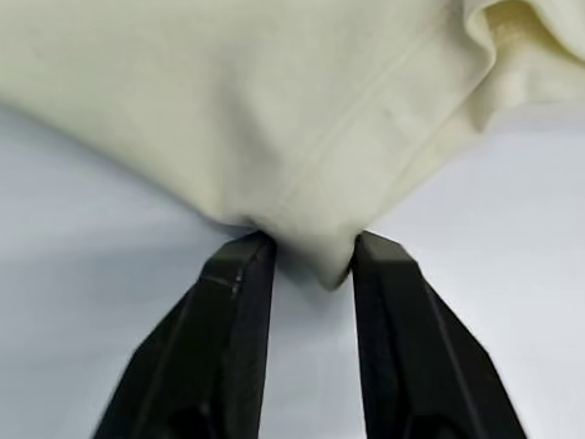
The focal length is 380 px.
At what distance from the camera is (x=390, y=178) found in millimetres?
86

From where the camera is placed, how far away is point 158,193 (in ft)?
0.302

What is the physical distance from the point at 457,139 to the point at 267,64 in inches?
1.91

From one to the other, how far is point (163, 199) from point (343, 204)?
0.141 ft

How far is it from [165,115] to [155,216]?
24 mm

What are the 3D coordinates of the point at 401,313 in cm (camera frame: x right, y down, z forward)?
(1.8, 1.6, 6.2)

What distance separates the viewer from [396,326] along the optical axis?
6.1cm

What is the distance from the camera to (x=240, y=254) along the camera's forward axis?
0.071 m

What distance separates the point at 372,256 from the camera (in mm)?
70

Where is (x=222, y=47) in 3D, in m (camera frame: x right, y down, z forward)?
(-0.016, -0.039, 0.087)

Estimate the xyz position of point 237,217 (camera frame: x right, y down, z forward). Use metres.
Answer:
(-0.012, 0.000, 0.087)

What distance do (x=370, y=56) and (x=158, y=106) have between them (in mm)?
49

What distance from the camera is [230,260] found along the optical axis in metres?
0.071

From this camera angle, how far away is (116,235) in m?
0.094

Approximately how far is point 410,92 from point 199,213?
0.056m

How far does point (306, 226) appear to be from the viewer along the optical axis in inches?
3.19

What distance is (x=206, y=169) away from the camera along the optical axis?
0.287 ft

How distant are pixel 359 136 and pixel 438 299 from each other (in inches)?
1.53
